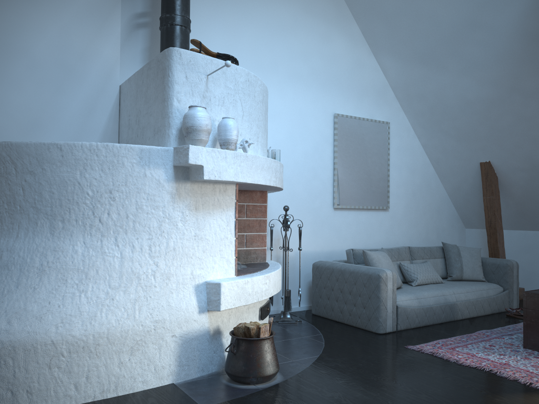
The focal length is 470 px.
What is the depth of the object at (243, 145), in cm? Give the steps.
Opposite edges: (235, 150), (253, 143)
Physical size ~ 14.6 cm
Apparent size = sqrt((253 - 235)**2 + (150 - 143)**2) = 19 px
Distance = focal length * physical size / apparent size = 470 * 14.6 / 19 = 361.2 cm
